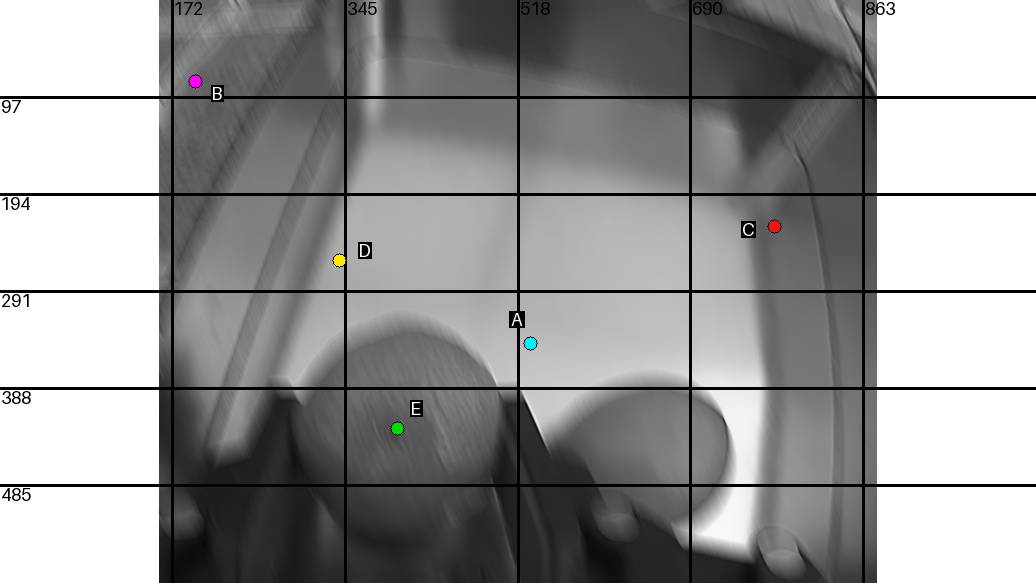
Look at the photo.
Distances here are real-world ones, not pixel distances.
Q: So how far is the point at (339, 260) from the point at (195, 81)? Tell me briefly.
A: I get 9 cm.
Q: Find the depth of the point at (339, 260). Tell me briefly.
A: Depth: 15 cm.
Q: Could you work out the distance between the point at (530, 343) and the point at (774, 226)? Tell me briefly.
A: That's roughly 10 cm.
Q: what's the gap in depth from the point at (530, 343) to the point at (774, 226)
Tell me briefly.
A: The point at (774, 226) sits 3 cm further back.
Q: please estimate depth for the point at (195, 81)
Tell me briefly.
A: 16 cm.
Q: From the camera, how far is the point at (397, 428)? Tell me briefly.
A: It's roughly 9 cm from the lens.
